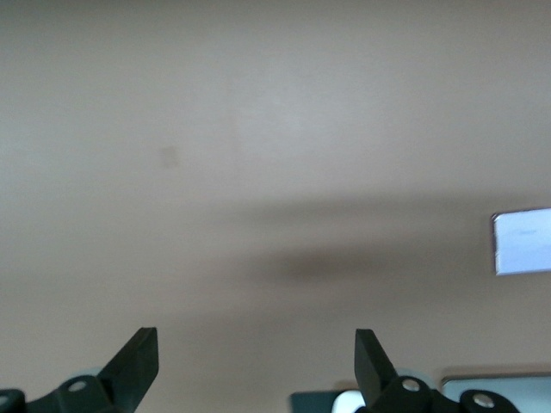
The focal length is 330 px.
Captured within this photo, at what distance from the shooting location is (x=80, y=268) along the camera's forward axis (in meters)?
0.514

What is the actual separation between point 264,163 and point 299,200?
7.0 cm

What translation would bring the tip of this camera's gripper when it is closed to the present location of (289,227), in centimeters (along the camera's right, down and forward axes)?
(2.7, -3.8, 31.3)

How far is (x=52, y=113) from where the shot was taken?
18.64 inches

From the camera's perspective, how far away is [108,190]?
19.21 inches

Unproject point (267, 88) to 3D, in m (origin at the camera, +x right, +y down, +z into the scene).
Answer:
(-0.015, -0.163, 0.445)

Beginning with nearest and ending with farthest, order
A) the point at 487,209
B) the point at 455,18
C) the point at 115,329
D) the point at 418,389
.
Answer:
the point at 418,389
the point at 455,18
the point at 487,209
the point at 115,329

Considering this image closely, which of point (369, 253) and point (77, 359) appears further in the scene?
point (77, 359)

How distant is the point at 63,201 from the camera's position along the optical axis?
1.628ft

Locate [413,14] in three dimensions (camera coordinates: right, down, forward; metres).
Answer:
(0.170, -0.247, 0.416)

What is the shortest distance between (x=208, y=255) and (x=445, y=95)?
15.43 inches

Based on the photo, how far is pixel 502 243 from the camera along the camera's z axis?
0.456 m

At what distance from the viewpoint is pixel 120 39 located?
1.470 ft

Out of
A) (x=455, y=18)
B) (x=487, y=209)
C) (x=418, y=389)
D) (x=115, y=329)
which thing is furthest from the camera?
(x=115, y=329)

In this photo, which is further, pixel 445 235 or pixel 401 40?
pixel 445 235

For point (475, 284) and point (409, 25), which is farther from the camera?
point (475, 284)

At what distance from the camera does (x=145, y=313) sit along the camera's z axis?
1.700 feet

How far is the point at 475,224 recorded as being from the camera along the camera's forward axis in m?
0.456

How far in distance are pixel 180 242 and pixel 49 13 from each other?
35.8cm

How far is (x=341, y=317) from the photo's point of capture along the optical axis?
494 mm

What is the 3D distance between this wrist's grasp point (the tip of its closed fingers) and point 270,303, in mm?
344

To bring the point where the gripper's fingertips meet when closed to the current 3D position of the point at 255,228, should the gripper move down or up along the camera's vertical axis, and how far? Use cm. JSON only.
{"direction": "up", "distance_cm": 3.6}

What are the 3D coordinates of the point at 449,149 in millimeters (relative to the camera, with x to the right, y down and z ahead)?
(228, -81, 441)

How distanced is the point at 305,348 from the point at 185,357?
19.1 centimetres

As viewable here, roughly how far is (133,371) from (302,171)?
366 millimetres

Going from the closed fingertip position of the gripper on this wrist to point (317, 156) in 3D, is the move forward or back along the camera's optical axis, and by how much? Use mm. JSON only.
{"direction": "forward", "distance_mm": 292}

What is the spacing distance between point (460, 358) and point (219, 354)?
364mm
